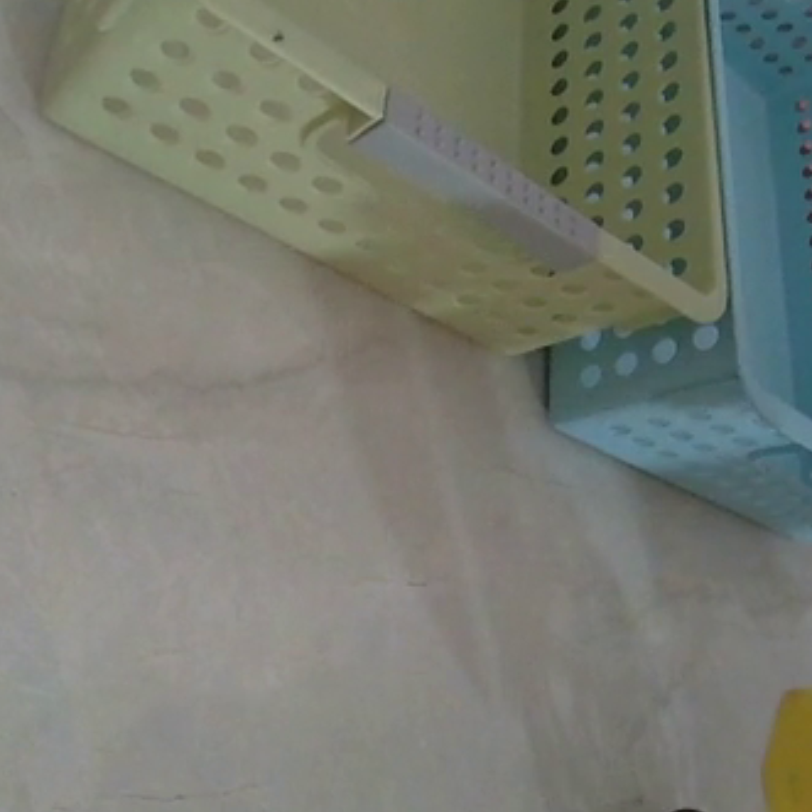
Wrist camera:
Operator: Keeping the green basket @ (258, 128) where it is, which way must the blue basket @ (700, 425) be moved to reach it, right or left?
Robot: left
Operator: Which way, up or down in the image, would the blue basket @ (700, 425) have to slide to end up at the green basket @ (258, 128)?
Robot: up
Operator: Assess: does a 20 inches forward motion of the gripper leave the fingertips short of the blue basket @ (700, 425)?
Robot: no
